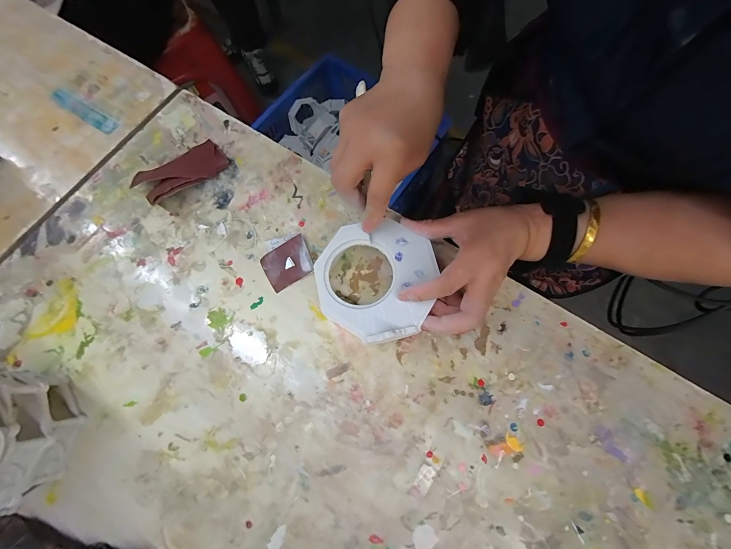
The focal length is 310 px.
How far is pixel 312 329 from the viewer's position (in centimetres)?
31.5

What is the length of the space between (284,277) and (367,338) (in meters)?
0.115

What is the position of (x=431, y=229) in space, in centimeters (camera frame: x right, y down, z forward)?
(6.3, -4.3, 29.6)

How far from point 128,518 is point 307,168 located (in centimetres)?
38.4

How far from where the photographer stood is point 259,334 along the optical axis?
0.316 m

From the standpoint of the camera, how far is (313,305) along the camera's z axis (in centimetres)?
32.2

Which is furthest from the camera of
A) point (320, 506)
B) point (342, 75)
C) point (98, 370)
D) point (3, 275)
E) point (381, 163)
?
point (342, 75)

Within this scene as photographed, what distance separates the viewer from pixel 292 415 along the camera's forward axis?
11.59 inches

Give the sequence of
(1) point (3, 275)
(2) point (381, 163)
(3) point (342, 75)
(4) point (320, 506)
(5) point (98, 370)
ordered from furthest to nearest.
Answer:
(3) point (342, 75)
(1) point (3, 275)
(5) point (98, 370)
(4) point (320, 506)
(2) point (381, 163)

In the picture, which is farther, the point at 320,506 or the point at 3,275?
the point at 3,275

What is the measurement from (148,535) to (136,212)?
323 millimetres

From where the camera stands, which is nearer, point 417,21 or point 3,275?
point 417,21

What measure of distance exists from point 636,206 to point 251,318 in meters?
0.368

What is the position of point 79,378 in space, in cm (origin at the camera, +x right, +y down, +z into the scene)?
(-28.6, 10.4, 30.9)

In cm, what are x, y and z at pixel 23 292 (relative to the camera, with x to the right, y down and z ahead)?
(-37.1, 1.9, 33.4)

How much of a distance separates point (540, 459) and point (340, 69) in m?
1.104

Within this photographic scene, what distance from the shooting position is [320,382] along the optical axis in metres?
0.301

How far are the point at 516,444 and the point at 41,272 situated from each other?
523 millimetres

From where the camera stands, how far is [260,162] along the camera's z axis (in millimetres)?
377

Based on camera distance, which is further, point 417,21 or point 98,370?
point 98,370

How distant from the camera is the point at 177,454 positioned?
11.28 inches

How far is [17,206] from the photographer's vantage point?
14.31 inches

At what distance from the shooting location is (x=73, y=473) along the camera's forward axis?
0.927ft
